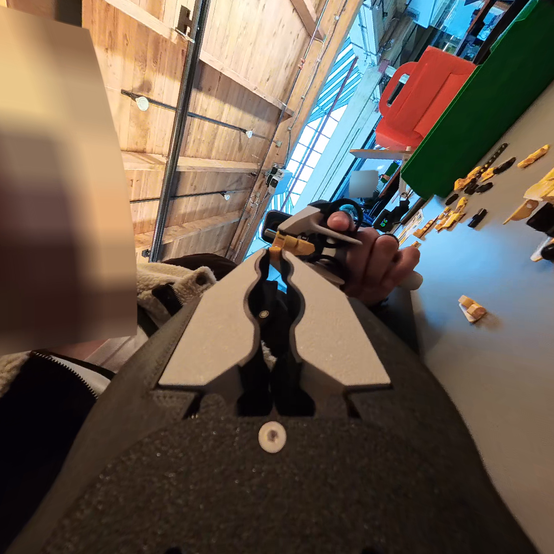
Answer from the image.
How far is the spot at pixel 518,132 away from the spot at pixel 509,159?
(A) 4.3cm (B) 6.7cm (C) 10.3cm (D) 2.8cm
C

Please identify which of the spot at pixel 518,132 and the spot at pixel 509,159 is nearest the camera.
(A) the spot at pixel 509,159 (B) the spot at pixel 518,132
A

Compute the depth of the spot at pixel 445,368 in camera coordinates.
(A) 8.7cm (B) 18.4cm
B

